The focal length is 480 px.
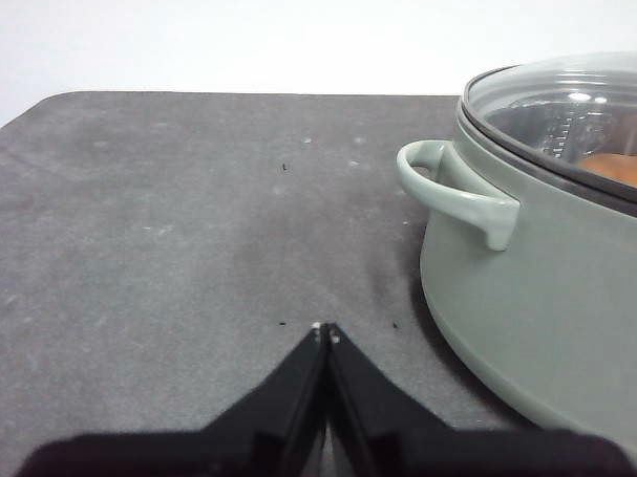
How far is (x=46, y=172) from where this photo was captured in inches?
19.18

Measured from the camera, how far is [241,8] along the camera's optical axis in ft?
2.234

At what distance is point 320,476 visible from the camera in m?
0.214

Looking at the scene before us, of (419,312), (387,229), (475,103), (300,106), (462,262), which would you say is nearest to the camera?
(462,262)

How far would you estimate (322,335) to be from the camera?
121 millimetres

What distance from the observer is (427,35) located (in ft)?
2.302

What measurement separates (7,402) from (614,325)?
28.6 centimetres

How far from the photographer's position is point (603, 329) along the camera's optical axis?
0.180m

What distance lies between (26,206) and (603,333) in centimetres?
44.5

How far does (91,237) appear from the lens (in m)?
0.385

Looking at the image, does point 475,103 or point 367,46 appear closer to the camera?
point 475,103

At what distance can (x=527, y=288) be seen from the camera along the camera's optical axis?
0.202 m

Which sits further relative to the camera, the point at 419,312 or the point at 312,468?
the point at 419,312

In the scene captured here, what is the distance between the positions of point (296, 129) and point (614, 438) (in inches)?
19.43

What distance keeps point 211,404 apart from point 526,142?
244 mm

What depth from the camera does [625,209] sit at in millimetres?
163

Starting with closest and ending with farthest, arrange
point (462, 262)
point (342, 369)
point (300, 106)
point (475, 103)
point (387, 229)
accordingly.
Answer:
point (342, 369) < point (462, 262) < point (475, 103) < point (387, 229) < point (300, 106)

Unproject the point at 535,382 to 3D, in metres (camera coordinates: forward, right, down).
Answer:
(0.212, 0.097, 0.064)

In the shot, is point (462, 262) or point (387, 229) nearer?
point (462, 262)

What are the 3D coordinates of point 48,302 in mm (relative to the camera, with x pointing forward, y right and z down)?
(317, -177, 42)

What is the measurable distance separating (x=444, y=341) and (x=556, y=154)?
0.146 m

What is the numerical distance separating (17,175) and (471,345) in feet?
1.505

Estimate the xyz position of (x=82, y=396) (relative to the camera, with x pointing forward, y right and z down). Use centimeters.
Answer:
(25.3, -12.4, 8.4)
